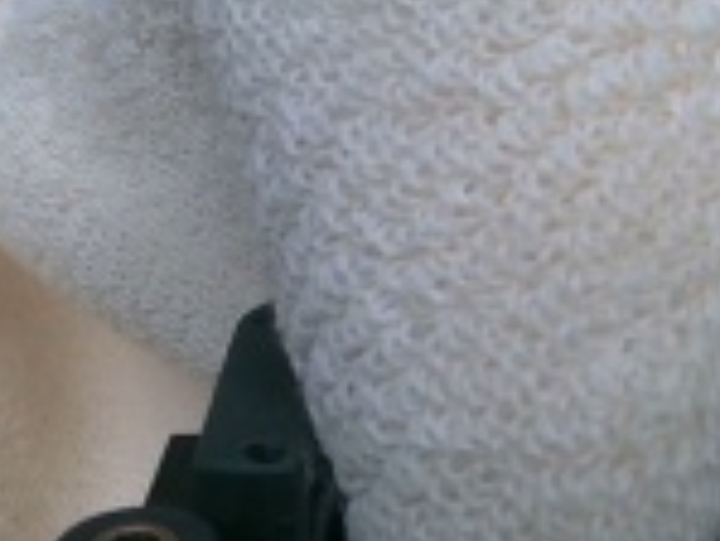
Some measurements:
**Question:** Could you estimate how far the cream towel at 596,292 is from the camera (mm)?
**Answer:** Close to 74 mm.

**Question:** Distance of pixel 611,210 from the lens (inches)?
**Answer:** I'd say 2.9 in.

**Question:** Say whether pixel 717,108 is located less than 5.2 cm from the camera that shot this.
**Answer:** No

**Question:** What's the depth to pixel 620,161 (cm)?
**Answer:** That's 7.5 cm.

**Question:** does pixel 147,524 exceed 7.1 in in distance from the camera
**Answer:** No

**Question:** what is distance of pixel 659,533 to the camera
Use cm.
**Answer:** It's about 7.3 cm away.

